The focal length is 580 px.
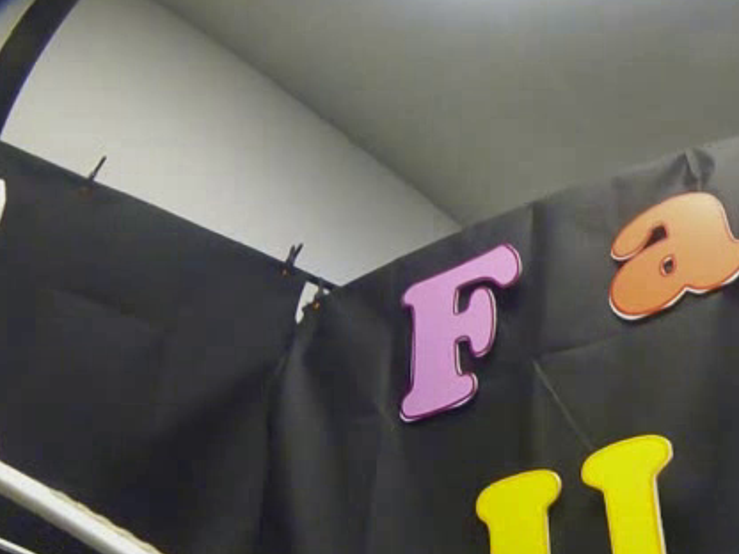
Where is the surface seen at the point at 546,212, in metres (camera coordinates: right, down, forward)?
(0.332, -0.146, 1.074)

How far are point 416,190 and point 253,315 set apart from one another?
158.5cm

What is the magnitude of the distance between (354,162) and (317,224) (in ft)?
1.28

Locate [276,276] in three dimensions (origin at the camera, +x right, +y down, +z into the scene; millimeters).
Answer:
(-248, -15, 1489)

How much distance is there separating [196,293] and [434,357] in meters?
0.60

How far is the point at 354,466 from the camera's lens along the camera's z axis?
3.267 feet

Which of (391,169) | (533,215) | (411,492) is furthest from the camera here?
(391,169)

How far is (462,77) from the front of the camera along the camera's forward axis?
86.93 inches

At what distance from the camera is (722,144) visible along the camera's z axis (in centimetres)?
87.7

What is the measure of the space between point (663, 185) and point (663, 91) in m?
1.41

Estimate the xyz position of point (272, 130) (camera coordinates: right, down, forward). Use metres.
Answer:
(-0.486, -0.715, 2.394)

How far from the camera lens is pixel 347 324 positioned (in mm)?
1317

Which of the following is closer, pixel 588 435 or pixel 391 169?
pixel 588 435

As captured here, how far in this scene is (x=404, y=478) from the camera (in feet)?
2.88

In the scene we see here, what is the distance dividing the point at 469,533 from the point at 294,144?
2088 mm

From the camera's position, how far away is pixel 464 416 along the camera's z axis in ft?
2.83

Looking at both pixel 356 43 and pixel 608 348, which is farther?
pixel 356 43

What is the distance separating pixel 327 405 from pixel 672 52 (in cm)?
183.4

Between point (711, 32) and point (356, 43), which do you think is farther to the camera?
point (356, 43)

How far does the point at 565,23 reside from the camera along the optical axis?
188.6cm

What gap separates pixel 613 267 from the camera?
0.84 m

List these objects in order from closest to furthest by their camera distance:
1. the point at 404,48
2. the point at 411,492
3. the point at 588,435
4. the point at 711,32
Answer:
the point at 588,435
the point at 411,492
the point at 711,32
the point at 404,48

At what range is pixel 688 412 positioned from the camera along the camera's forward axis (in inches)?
22.43
